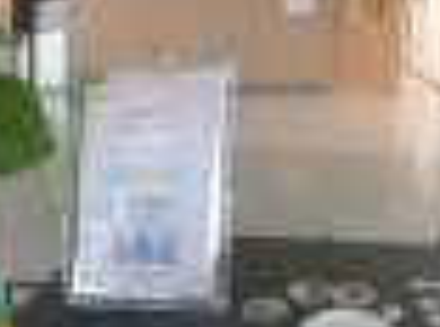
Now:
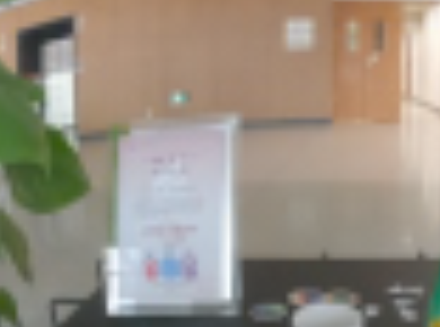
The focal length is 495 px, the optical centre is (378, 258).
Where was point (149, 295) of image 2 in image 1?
[118, 284]
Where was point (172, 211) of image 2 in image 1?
[147, 178]
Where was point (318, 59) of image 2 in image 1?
[317, 26]
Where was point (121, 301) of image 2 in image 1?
[83, 289]
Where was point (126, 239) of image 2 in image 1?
[89, 210]
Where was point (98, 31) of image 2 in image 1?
out of view
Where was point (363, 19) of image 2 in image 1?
out of view
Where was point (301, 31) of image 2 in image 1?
out of view
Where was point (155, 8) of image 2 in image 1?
out of view
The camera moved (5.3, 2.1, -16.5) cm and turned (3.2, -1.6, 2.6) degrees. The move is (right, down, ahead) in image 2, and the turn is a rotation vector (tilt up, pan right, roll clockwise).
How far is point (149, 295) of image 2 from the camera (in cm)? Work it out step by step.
Match in image 1: (118, 284)
Lens distortion: too large to triangulate
Depth ≈ 78.0 cm
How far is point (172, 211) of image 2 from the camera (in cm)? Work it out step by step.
Match in image 1: (147, 178)
Lens distortion: too large to triangulate
Depth ≈ 78.3 cm
